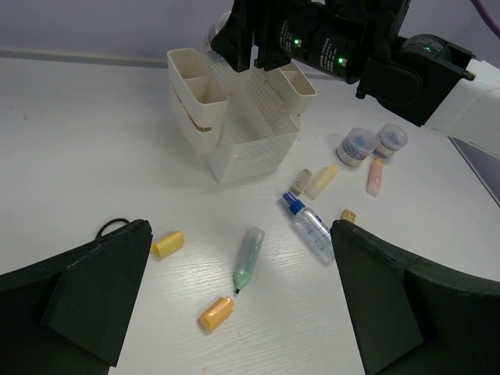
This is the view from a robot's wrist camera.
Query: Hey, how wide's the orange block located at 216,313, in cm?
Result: 2.5 cm or so.
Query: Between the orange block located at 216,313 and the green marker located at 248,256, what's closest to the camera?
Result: Looks like the orange block.
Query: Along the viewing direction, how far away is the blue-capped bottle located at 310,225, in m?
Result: Approximately 0.482 m.
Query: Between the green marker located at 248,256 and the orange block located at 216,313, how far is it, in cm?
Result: Approximately 9.1 cm.
